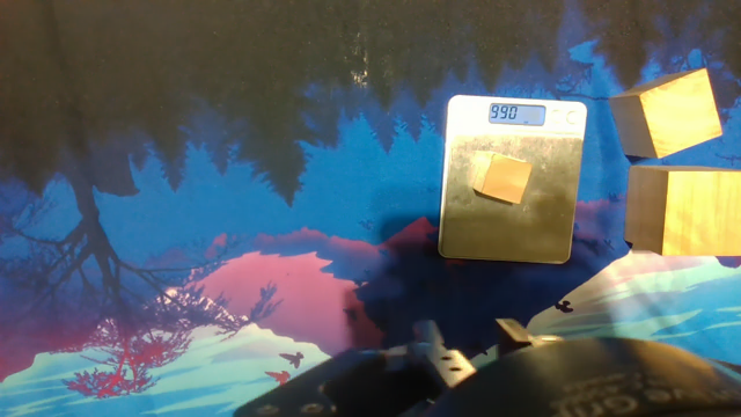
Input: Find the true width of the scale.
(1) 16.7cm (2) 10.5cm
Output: (2) 10.5cm
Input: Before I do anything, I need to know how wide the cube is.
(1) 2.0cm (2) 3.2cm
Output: (2) 3.2cm
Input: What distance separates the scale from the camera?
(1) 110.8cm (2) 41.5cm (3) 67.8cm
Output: (2) 41.5cm
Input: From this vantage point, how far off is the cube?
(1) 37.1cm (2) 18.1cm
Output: (1) 37.1cm
